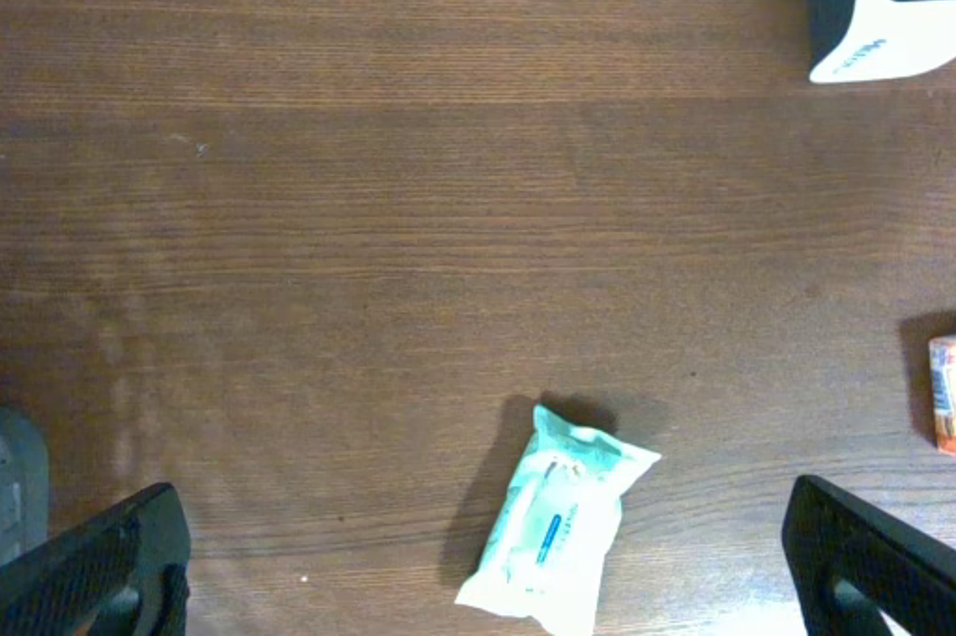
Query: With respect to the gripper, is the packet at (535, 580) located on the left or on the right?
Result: right
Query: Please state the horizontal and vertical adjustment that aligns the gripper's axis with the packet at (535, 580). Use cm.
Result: 2.7 right, then 22.5 down
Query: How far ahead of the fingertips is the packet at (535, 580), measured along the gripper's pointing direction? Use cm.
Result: 17.0
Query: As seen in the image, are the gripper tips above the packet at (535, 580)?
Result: yes
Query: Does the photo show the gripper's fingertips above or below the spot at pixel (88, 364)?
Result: below
